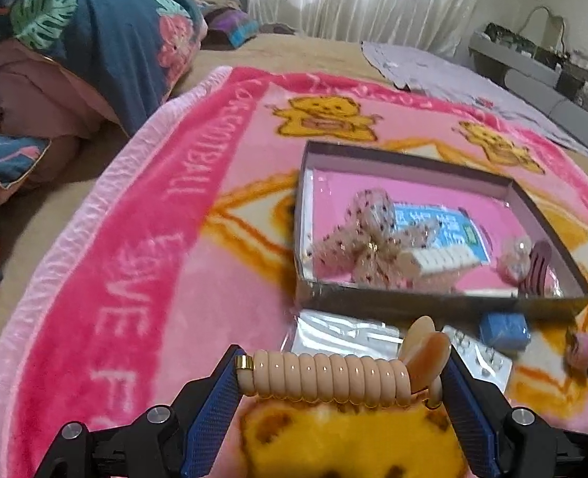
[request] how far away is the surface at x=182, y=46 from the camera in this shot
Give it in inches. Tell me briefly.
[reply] From the lens, the surface at x=182, y=46 is about 18.1 in away.
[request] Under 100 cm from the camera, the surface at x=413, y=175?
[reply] yes
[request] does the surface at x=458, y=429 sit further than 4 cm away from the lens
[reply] yes
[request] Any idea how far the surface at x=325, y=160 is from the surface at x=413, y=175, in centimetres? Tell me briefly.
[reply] The surface at x=413, y=175 lies at a distance from the surface at x=325, y=160 of about 11.6 cm.
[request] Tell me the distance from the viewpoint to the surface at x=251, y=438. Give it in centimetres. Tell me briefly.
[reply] The range from the camera to the surface at x=251, y=438 is 16.4 cm.
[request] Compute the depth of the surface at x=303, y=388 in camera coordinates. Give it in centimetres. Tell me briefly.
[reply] Measured from the camera, the surface at x=303, y=388 is 9.8 cm away.
